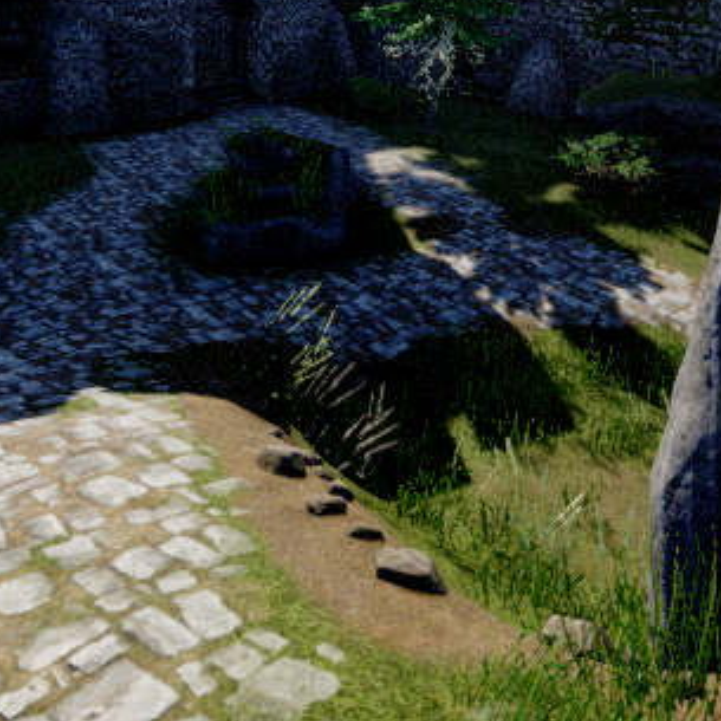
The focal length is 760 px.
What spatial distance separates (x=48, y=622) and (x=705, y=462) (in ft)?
10.9

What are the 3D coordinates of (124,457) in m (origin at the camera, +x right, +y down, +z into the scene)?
(-1.61, 0.62, 5.26)

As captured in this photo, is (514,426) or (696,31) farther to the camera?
(696,31)

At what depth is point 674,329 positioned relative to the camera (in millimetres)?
12478

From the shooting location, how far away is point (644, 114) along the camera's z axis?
61.0 ft

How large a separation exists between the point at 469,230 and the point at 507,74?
14.7m

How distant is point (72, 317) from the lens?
34.7 ft

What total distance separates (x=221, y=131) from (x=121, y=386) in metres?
15.7

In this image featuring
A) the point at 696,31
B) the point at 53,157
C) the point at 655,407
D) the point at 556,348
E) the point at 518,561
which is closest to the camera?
the point at 518,561

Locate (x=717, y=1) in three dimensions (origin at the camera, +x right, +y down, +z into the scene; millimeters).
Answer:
(10607, -10667, 21364)

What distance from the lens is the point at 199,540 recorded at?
13.5 feet

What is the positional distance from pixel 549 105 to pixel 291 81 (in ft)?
30.4

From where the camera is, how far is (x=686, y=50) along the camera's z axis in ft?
73.9

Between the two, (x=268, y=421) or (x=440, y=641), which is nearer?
(x=440, y=641)

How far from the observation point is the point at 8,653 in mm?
3180

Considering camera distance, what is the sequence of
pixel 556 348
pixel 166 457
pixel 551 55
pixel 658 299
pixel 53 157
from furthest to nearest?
1. pixel 551 55
2. pixel 53 157
3. pixel 658 299
4. pixel 556 348
5. pixel 166 457

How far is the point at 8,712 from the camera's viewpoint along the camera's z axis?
2.85m

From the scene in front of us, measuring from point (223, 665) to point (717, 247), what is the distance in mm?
3488

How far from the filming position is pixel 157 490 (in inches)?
186

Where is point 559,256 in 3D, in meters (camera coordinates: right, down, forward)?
(3.75, -2.05, 14.47)

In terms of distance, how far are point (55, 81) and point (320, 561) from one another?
68.0 feet

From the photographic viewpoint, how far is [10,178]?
16727 mm

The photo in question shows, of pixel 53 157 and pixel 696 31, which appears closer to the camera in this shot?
pixel 53 157
